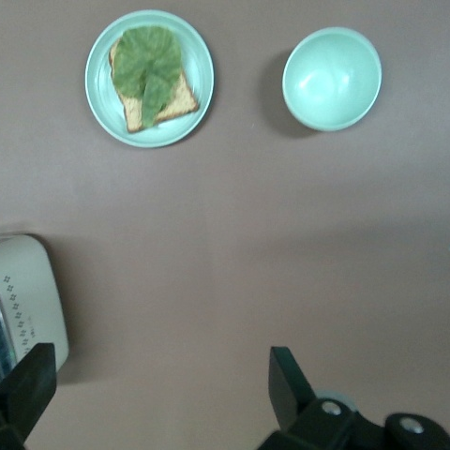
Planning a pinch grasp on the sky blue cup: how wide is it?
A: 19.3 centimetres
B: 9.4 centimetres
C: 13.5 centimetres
C
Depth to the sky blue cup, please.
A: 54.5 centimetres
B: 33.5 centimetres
A
